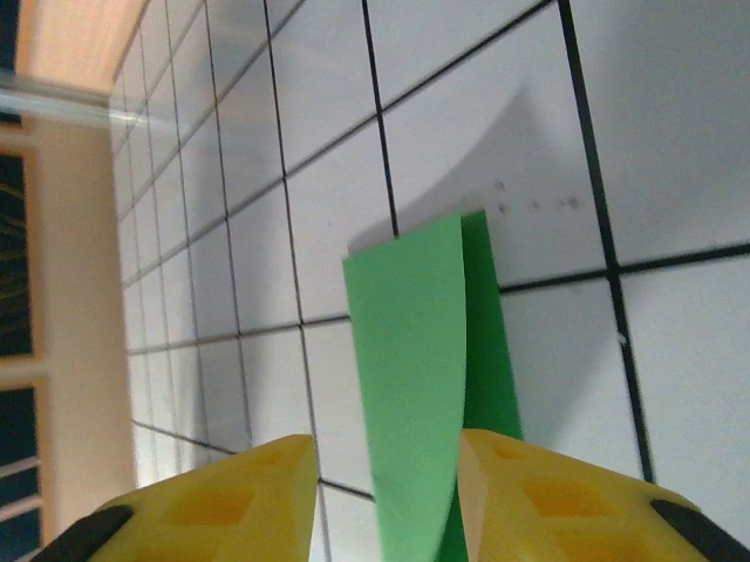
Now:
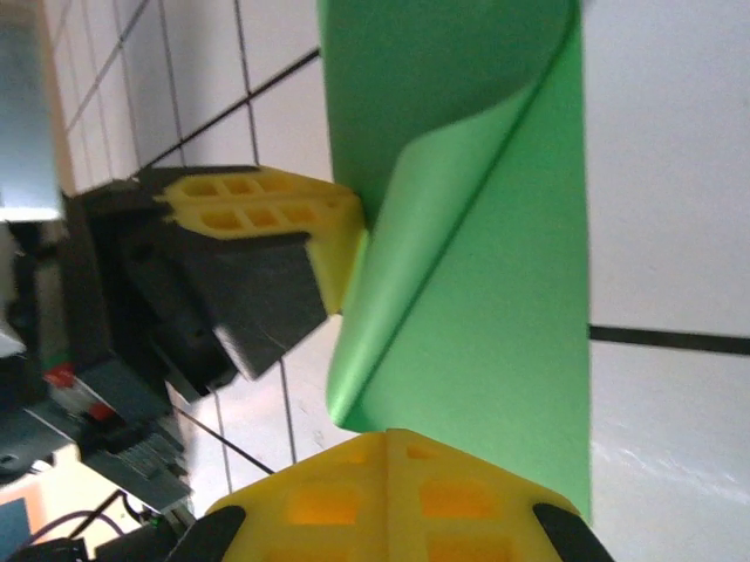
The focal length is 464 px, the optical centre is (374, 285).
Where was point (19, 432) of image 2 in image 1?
out of view
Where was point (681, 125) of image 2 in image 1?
[579, 435]
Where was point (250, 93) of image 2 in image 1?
[302, 321]
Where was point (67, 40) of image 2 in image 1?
[134, 219]
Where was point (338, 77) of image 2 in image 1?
[371, 336]
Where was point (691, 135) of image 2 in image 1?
[585, 442]
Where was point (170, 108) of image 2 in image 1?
[231, 305]
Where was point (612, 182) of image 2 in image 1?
hidden
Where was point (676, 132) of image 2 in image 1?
[578, 438]
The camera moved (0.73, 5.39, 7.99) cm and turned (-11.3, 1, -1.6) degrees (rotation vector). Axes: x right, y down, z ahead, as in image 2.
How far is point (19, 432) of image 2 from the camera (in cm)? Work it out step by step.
Same point in image 1: out of view, so can't triangulate
Depth by eye ≈ 11.5 cm
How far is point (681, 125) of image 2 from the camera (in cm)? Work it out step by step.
Same point in image 1: (579, 435)
Lens distortion: small
With the camera's turn undone = (579, 435) rotated by (11.3, -1, 1.6) degrees = (558, 343)
Disparity in y = 343 - 125 = 218 px
Pixels from centre = 343 - 285 = 58 px
Depth = (focal length · move down - pixels from centre · move ahead) / disparity = (464 · 5.39 - 58 · 7.99) / 218 = (2500.96 - 463.42) / 218 = 2037.54 / 218 = 9.3 cm
